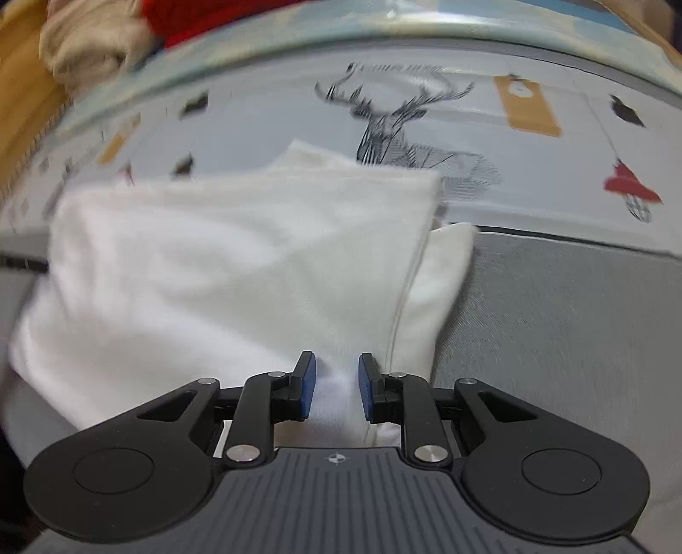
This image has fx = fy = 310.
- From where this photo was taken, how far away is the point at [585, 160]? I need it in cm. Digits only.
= 20.6
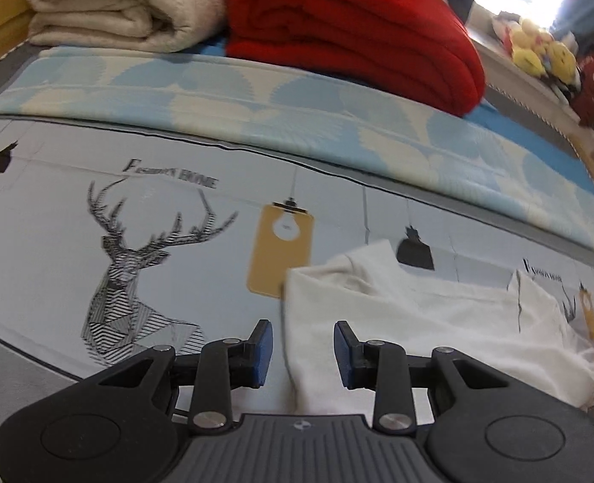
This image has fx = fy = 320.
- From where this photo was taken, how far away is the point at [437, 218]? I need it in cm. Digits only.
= 43.1
